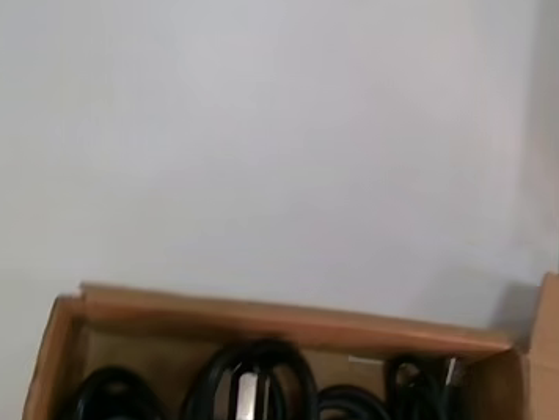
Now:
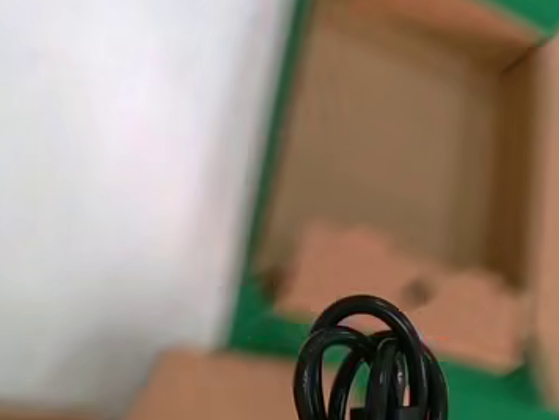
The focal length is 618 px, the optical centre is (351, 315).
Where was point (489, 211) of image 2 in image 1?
out of view
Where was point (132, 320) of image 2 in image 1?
[478, 256]
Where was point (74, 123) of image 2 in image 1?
[407, 59]
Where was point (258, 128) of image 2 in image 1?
out of view
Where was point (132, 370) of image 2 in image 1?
[483, 307]
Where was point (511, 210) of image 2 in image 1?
out of view
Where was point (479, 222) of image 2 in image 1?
out of view
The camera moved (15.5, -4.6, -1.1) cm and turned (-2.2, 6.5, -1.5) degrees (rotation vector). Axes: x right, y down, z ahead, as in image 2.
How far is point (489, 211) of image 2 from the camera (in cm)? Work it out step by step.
Same point in image 1: out of view, so can't triangulate
Depth by eye ~ 48.9 cm
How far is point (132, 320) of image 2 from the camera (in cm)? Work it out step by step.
Same point in image 1: (478, 256)
Lens distortion: small
Without the rotation = (478, 256) rotated by (2.2, -6.5, 1.5) degrees = (408, 236)
Parallax in x = 408 - 132 = 276 px
Pixels from centre = 408 - 351 = 57 px
Depth = (focal length * move right - pixels from centre * move ahead) / parallax = (618 * 15.5 - 57 * (-1.1)) / 276 = (9579 - (-62.7)) / 276 = 9641.7 / 276 = 34.9 cm
